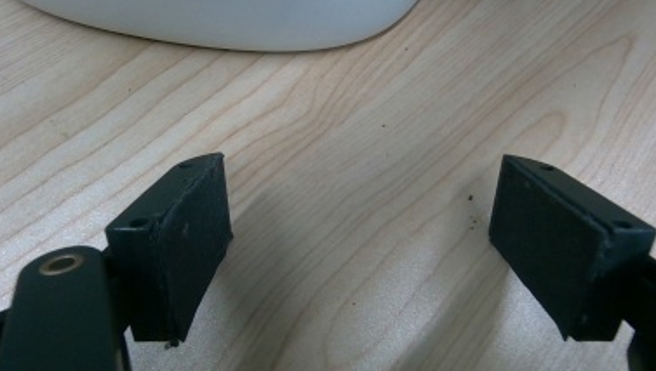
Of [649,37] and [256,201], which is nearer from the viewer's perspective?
[256,201]

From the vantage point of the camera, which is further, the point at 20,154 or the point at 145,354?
the point at 20,154

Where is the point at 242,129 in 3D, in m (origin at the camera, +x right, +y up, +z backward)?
(-0.027, 0.017, -0.119)

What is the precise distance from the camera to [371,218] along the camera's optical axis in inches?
4.16

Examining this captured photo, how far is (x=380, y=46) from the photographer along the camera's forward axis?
133 mm

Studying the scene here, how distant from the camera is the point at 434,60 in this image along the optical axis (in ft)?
0.429

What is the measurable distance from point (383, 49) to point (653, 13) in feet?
0.346

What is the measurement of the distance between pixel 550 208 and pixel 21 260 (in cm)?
13.0

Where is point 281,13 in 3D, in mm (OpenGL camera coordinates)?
(-14, 53, -116)

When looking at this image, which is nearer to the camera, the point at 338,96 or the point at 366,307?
the point at 366,307

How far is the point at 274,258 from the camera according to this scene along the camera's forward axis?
101 mm

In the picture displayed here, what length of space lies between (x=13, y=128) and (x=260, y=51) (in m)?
0.081

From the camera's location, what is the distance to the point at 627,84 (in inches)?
4.95

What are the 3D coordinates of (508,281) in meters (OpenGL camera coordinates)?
(0.047, -0.025, -0.097)

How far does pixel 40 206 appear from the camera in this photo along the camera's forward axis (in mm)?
109

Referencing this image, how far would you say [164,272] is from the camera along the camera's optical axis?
0.217 feet

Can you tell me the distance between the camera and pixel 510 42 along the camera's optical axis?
0.134m

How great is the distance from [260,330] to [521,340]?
0.064 metres

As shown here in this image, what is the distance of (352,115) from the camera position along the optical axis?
121 millimetres

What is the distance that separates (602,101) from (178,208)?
5.27 inches

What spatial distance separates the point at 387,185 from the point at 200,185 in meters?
0.053
